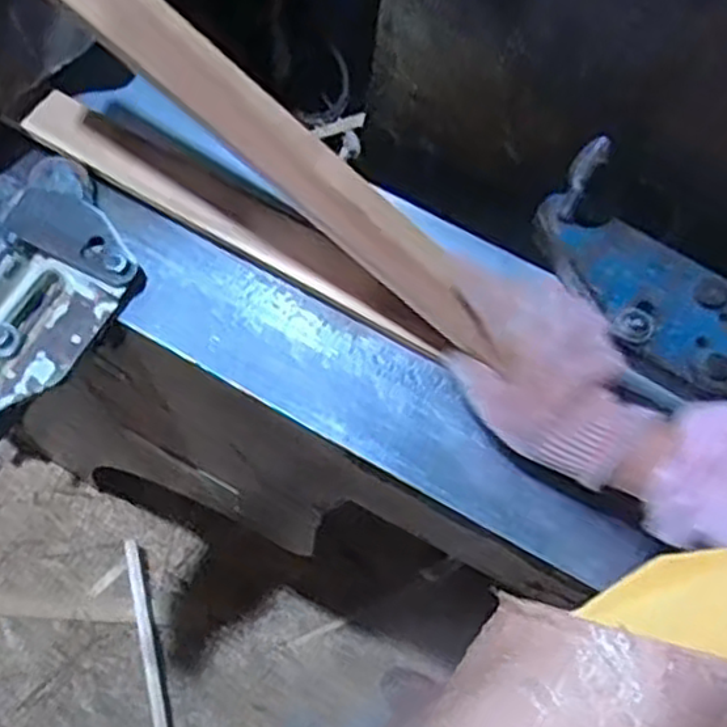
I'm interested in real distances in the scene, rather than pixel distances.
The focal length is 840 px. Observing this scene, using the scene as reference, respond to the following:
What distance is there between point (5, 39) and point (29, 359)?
0.804 ft

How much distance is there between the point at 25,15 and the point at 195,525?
869 millimetres

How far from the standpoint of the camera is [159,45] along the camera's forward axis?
1.768ft

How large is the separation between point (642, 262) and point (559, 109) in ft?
0.42

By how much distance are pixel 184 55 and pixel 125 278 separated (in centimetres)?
17.4

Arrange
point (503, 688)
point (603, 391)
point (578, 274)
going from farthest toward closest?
point (578, 274), point (603, 391), point (503, 688)

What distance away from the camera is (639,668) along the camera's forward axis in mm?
264

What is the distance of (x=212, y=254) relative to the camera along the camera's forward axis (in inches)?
26.97

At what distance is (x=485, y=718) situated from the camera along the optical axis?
0.30 metres

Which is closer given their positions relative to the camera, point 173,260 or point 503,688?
point 503,688

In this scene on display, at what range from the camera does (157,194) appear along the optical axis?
2.217 ft

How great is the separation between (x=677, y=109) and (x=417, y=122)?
0.685ft

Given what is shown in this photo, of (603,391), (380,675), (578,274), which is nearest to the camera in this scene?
(603,391)

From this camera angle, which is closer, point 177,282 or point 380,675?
point 177,282

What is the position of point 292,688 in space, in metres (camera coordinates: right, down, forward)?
(-0.111, 0.513, 1.269)

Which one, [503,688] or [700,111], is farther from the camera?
[700,111]

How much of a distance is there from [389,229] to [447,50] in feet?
0.55

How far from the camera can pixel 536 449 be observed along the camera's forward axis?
588mm

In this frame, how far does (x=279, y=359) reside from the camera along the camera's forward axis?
64.8cm

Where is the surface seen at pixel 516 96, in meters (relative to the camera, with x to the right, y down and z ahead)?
(0.110, -0.194, 0.668)

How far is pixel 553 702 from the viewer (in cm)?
27.8

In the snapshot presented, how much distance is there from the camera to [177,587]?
130.9 cm

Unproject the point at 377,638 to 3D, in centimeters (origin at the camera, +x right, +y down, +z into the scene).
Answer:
(2.3, 43.9, 130.3)
